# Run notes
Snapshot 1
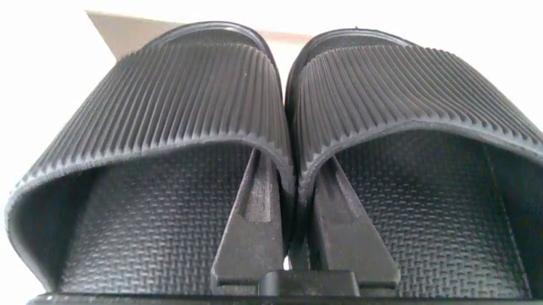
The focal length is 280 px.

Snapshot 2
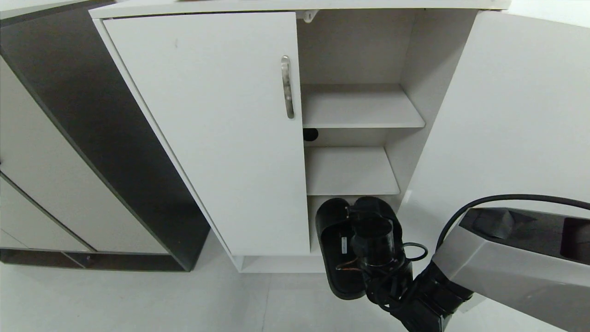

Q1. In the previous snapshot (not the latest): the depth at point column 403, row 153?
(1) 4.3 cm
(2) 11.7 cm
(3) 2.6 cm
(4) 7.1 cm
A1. (2) 11.7 cm

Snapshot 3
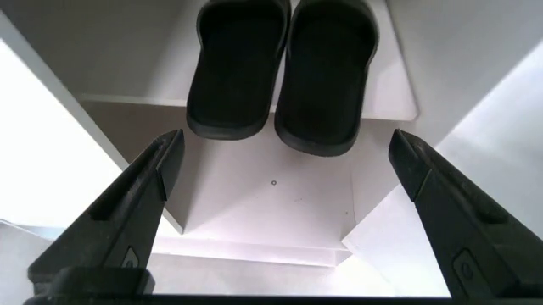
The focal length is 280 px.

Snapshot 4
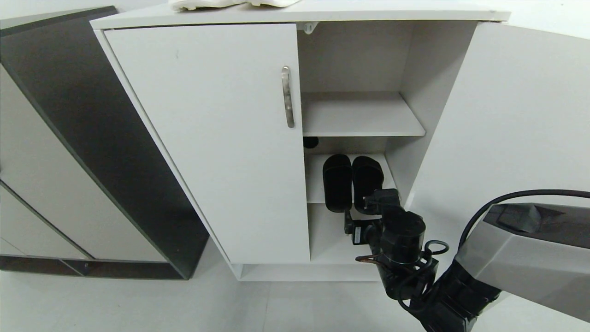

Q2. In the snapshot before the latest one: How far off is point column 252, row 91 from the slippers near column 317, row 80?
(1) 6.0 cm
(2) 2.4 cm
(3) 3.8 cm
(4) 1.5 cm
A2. (1) 6.0 cm

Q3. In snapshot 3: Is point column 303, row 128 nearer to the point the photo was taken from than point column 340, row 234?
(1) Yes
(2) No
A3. (1) Yes

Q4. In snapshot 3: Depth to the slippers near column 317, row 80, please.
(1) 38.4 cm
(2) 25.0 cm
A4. (2) 25.0 cm

